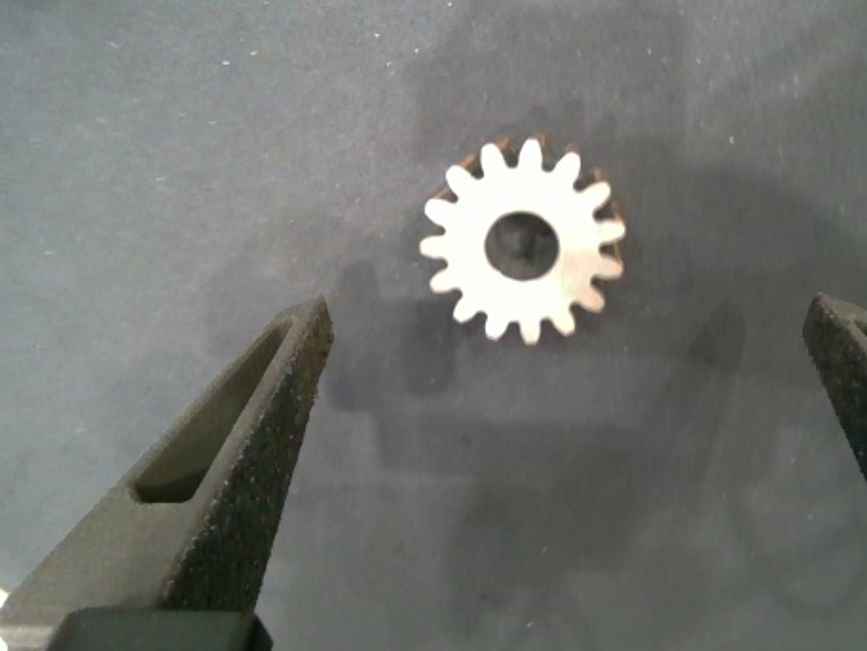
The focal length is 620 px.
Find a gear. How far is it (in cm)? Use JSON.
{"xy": [522, 188], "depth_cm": 12.1}
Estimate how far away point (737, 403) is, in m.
0.162
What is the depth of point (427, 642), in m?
0.206
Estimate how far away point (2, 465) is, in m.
0.194
